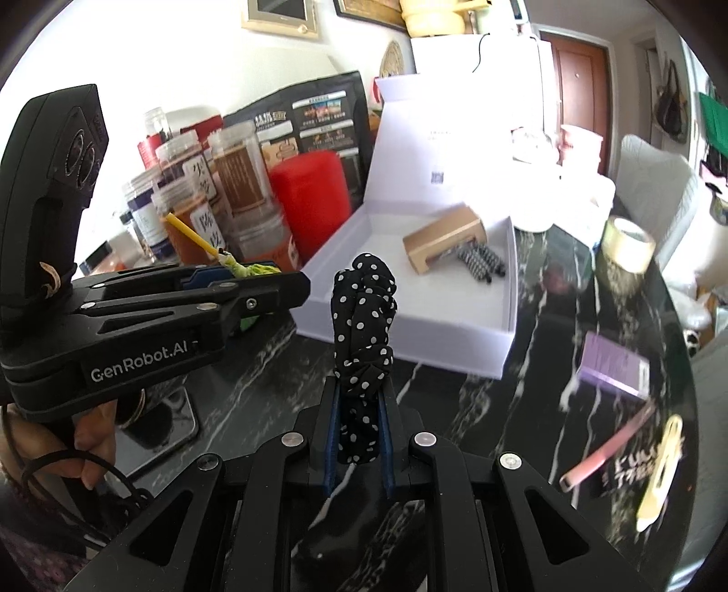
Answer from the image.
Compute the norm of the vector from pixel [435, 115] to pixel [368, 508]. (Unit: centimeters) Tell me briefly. The 3D distance between pixel [435, 115] and pixel [368, 508] comes to 52.5 centimeters.
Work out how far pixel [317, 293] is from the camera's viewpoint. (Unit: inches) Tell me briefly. Pixel [317, 293] lies at roughly 13.1 inches from the camera.
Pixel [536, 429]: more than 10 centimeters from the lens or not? yes
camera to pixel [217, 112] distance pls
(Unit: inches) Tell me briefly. Pixel [217, 112] lies at roughly 13.9 inches from the camera.
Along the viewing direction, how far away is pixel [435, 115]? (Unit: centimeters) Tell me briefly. Looking through the camera, pixel [435, 115] is about 37.1 centimeters away.
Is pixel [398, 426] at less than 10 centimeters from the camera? yes
